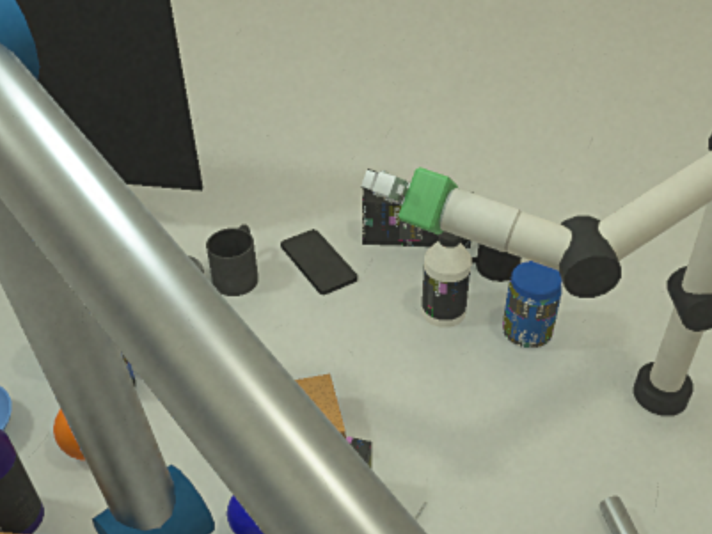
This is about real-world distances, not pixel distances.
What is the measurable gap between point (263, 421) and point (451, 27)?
1637mm

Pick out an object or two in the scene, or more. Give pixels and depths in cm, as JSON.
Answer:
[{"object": "jar", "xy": [531, 304], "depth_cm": 107.5}]

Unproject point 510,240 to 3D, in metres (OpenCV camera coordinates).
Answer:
(0.146, -0.025, 0.763)

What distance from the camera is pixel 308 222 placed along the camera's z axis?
1353 millimetres

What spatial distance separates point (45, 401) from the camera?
1.08 metres

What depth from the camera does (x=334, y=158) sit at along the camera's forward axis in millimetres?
1491

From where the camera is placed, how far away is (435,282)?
1.12 m

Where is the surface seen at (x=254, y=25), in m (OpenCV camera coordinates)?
(-0.237, -0.566, 1.900)

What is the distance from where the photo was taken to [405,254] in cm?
129.0

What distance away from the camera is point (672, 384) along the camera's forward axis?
1.02m

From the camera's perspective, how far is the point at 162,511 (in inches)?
29.73

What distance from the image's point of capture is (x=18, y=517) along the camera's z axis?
2.975 ft
